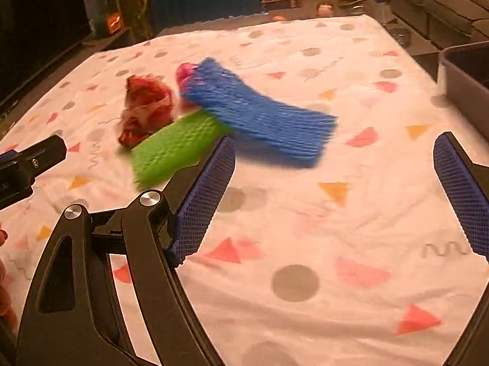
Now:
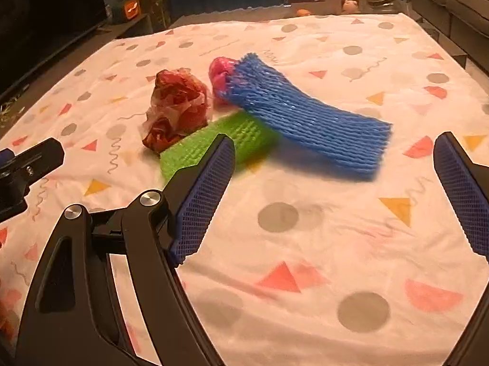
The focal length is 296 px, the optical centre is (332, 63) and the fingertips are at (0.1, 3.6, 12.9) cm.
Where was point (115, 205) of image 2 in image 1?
[97, 199]
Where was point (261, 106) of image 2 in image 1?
[215, 103]
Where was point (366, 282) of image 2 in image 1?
[299, 256]
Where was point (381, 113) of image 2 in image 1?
[329, 108]
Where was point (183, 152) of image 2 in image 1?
[151, 147]
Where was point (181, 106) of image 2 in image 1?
[149, 107]
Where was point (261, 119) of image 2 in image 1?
[215, 115]
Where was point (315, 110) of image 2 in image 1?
[265, 106]
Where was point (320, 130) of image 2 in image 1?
[268, 123]
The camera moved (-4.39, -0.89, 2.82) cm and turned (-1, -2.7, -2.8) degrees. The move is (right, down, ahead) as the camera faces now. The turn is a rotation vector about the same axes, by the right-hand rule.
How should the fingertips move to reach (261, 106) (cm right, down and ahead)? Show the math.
Same point in image 1: (215, 103)
Lens distortion: too large to triangulate
Depth ≈ 27.3 cm
Right of the camera ≈ -6.8 cm
Down from the camera ≈ 4.1 cm
Offset = (right, down, depth) - fingertips = (-6.8, 4.1, 27.3) - (0.1, 3.6, 12.9) = (-6.9, 0.5, 14.4) cm
Between the fingers? no
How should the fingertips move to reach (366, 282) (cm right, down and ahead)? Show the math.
Same point in image 1: (299, 256)
Lens distortion: too large to triangulate
Depth ≈ 15.2 cm
Right of the camera ≈ 2.2 cm
Down from the camera ≈ 14.2 cm
Offset = (right, down, depth) - fingertips = (2.2, 14.2, 15.2) - (0.1, 3.6, 12.9) = (2.1, 10.6, 2.3) cm
Between the fingers? no
